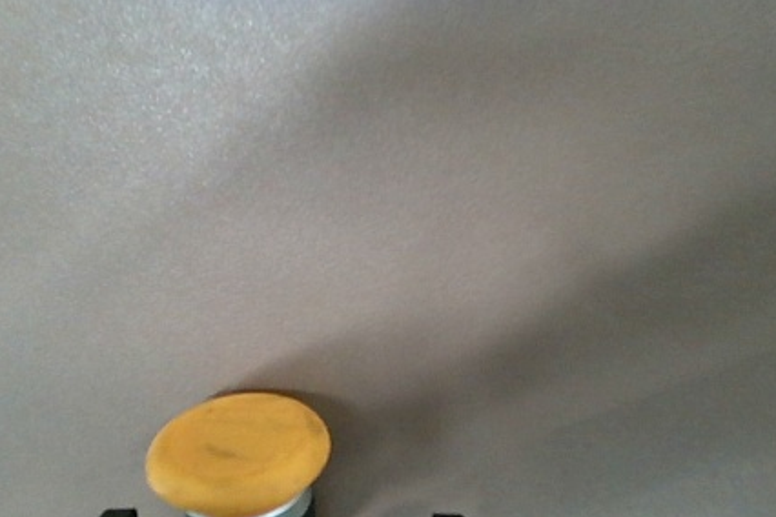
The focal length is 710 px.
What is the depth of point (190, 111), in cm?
14.5
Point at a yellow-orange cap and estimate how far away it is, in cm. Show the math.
Position in the image: (235, 456)
Endpoints: (146, 457), (328, 457)
Apparent size = 328 - 146 = 182 px
True size ≈ 3.8 cm
Distance = focal length * true size / apparent size = 710 * 3.8 / 182 = 14.8 cm
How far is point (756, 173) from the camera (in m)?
0.132
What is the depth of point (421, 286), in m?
0.149
